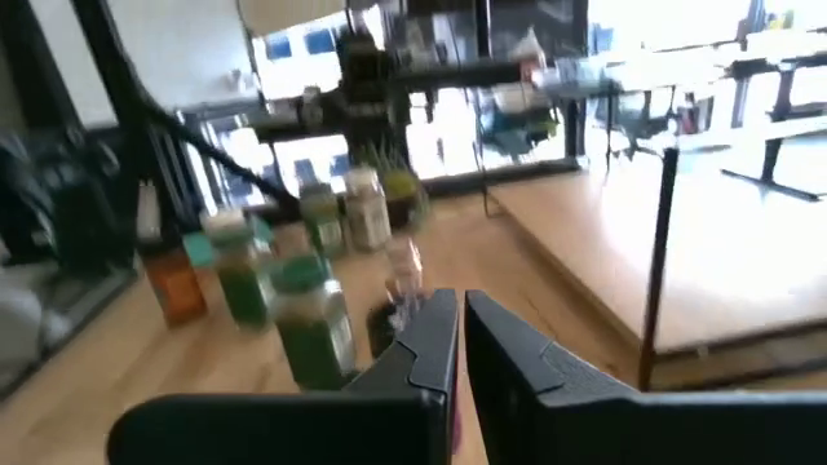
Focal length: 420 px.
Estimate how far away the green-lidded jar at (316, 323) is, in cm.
31.2
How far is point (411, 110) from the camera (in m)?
0.565
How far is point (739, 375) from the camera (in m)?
0.277
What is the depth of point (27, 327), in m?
0.489
